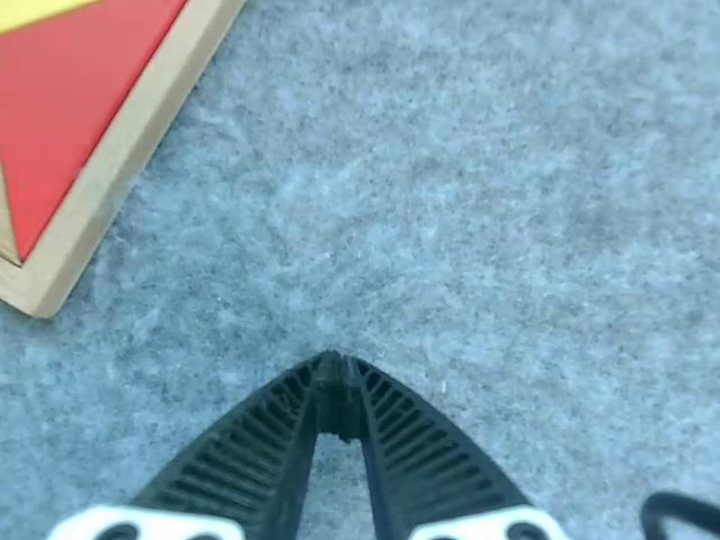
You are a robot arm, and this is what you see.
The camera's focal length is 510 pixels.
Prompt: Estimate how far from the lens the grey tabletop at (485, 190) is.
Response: About 140 millimetres

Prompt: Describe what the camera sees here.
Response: A pair of black, ribbed gripper fingers points up from the bottom of the view over a mottled blue-grey, felt-like surface. At the upper left is the corner of a wooden frame with red and yellow pieces inside it. Part of a black, cable-like object shows at the lower right.

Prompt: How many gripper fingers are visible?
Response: Two

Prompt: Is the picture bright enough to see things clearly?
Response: Yes, it's well lit.

